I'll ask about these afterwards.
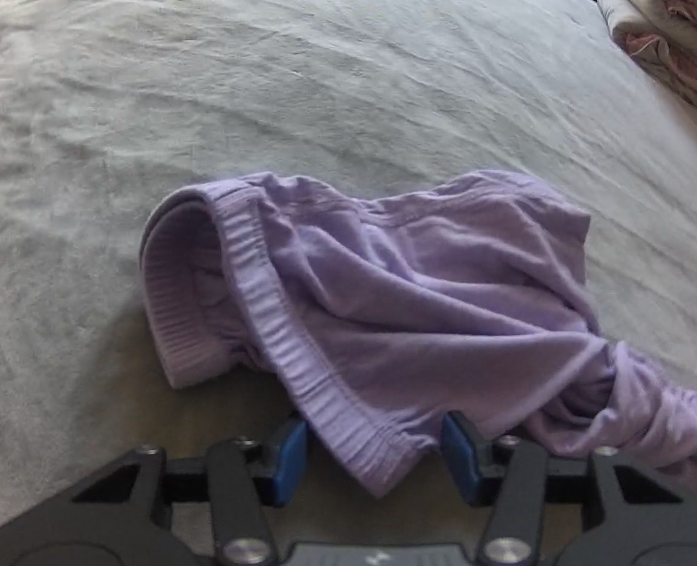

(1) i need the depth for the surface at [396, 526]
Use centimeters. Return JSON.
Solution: {"result_cm": 14.8}
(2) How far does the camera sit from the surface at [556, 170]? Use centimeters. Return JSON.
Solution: {"result_cm": 32.1}
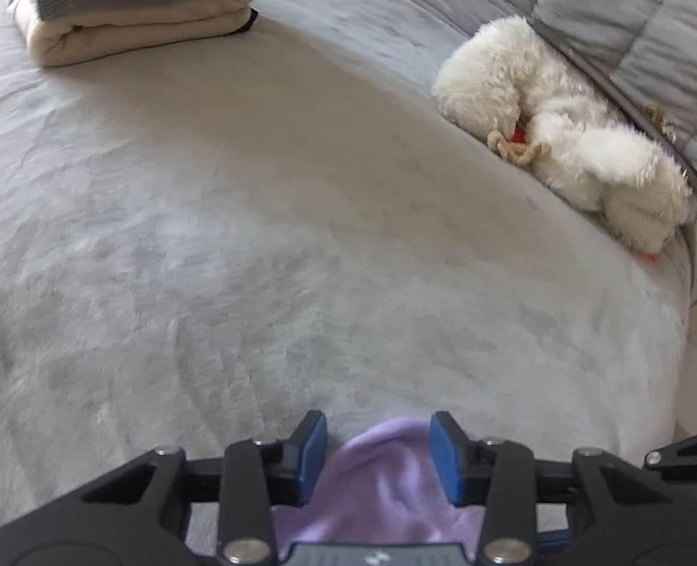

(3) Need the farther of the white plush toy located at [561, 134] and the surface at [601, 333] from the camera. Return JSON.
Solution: {"result": "white plush toy located at [561, 134]"}
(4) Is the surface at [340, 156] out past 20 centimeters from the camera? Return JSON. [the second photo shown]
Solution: {"result": true}
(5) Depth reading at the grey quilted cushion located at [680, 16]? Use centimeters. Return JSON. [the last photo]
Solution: {"result_cm": 36.7}
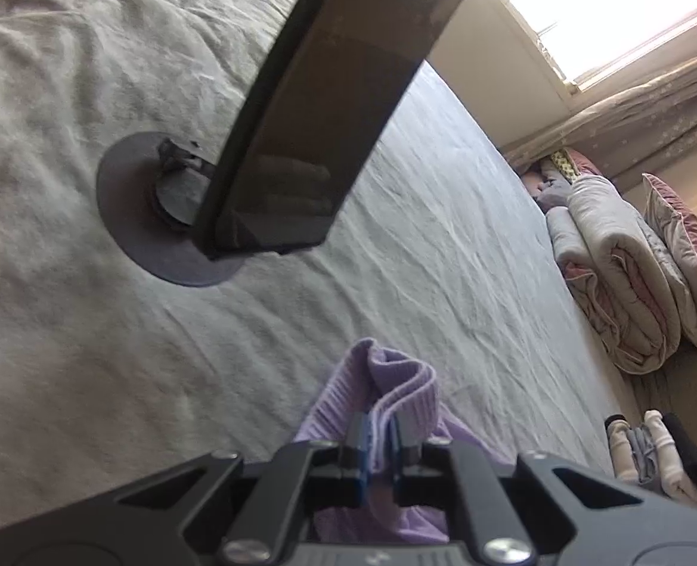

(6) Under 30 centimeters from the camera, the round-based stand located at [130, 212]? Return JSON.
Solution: {"result": true}
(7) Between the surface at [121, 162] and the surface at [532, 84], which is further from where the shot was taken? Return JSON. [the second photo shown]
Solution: {"result": "surface at [532, 84]"}
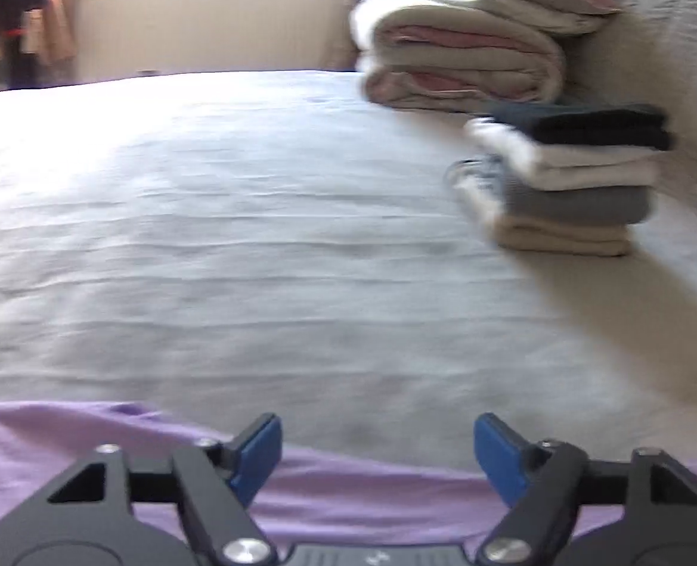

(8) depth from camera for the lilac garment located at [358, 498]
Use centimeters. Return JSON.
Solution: {"result_cm": 20.8}
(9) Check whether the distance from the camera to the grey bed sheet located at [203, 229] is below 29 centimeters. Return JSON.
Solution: {"result": false}
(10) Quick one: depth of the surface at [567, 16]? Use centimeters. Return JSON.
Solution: {"result_cm": 91.2}
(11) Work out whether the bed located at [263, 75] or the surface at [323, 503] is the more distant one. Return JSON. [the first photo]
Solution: {"result": "bed located at [263, 75]"}
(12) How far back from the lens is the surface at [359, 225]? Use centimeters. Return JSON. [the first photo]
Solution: {"result_cm": 17.8}
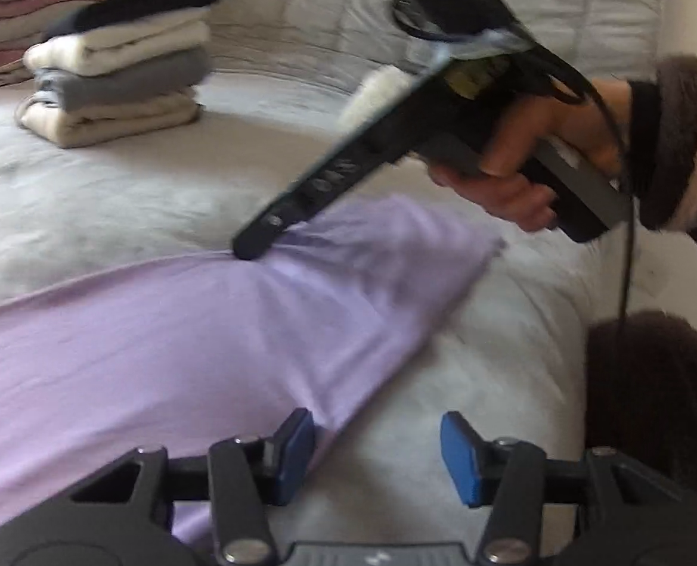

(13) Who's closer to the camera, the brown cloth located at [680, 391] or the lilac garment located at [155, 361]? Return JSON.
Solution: {"result": "lilac garment"}
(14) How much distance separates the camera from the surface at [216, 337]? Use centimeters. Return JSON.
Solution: {"result_cm": 18.2}
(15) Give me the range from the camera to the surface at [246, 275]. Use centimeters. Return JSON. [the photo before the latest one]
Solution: {"result_cm": 37.5}
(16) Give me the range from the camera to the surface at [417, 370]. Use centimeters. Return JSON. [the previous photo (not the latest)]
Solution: {"result_cm": 29.3}
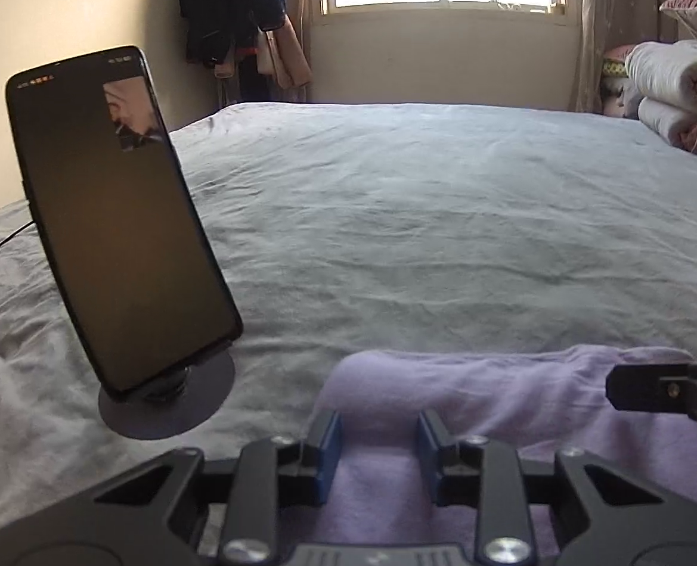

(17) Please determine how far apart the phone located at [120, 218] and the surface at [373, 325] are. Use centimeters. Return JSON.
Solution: {"result_cm": 15.5}
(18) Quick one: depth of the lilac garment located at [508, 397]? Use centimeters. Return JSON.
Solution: {"result_cm": 16.4}
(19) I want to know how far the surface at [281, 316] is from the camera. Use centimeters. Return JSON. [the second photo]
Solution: {"result_cm": 18.4}
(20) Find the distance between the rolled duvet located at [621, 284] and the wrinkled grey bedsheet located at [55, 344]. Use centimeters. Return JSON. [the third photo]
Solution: {"result_cm": 128.5}
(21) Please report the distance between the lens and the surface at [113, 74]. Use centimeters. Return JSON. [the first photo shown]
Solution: {"result_cm": 24.2}
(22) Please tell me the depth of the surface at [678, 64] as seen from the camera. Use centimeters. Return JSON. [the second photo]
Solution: {"result_cm": 39.4}
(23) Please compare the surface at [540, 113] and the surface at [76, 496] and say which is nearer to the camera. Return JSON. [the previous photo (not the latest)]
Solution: {"result": "surface at [76, 496]"}
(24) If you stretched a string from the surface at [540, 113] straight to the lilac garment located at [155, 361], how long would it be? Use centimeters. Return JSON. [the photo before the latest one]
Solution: {"result_cm": 20.6}
